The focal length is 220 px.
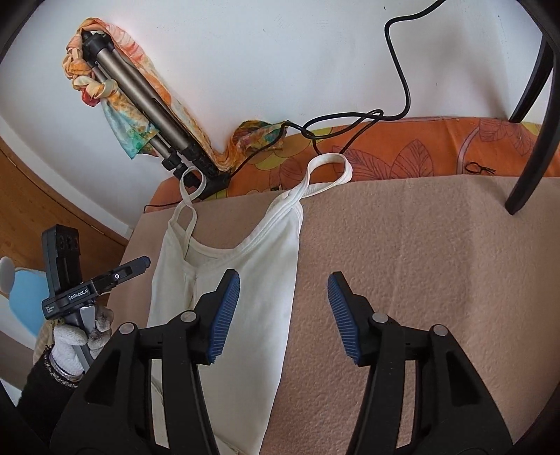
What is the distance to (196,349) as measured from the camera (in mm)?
64

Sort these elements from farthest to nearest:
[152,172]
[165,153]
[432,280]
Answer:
[152,172] > [165,153] > [432,280]

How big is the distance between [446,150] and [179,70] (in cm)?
30.5

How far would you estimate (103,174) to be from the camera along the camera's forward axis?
21.61 inches

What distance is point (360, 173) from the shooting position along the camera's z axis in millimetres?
203

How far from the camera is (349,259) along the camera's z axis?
0.556 ft

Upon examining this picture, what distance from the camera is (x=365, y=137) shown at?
0.217 meters

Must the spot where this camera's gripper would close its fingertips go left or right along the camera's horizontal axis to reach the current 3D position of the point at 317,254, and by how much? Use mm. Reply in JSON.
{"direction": "right", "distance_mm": 30}

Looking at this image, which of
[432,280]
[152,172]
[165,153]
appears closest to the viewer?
[432,280]

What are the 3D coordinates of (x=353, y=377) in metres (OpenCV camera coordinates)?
(0.051, 0.112, 0.118)

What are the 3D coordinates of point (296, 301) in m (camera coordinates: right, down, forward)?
(0.012, 0.068, 0.172)

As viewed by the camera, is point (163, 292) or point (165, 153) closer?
point (163, 292)

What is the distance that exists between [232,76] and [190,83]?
57mm

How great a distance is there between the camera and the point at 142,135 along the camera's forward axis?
20.2cm

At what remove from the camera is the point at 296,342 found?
15.3 centimetres

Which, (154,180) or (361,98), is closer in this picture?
(361,98)

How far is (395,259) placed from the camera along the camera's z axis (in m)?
0.149

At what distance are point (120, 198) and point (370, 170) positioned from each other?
0.978m

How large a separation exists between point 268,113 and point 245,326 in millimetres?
231

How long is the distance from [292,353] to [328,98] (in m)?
0.246

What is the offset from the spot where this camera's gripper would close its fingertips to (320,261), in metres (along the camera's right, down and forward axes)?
(0.032, -0.002, 0.053)

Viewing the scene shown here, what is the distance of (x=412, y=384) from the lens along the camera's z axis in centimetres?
9.4

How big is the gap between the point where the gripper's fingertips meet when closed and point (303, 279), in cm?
5.6

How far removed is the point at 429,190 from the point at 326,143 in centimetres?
13.0

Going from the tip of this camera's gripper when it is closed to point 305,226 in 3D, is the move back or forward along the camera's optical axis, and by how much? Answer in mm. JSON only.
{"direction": "forward", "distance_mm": 76}

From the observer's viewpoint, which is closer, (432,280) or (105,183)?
(432,280)

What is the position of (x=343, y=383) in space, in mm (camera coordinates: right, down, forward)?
(45, 118, 119)
